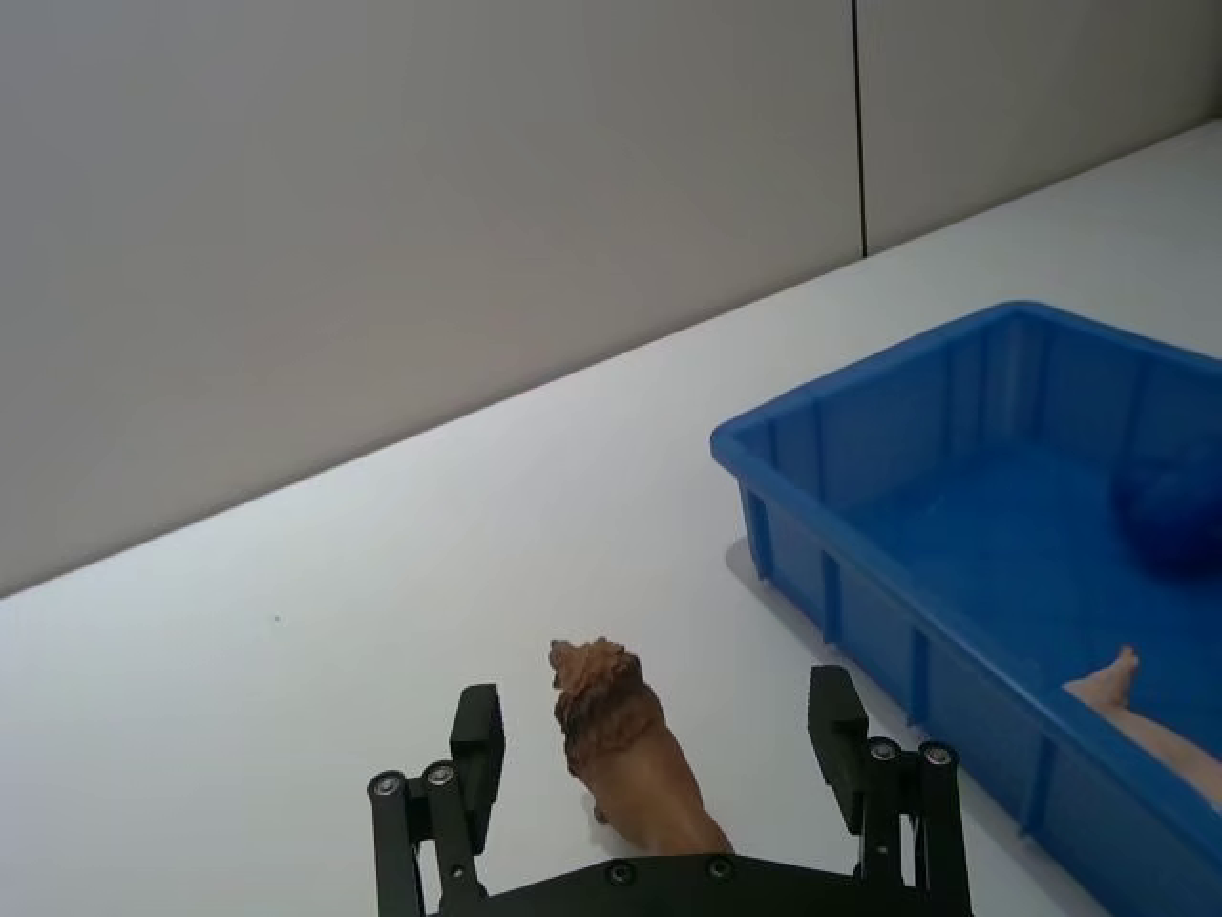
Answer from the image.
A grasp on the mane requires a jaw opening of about 2.6 cm.
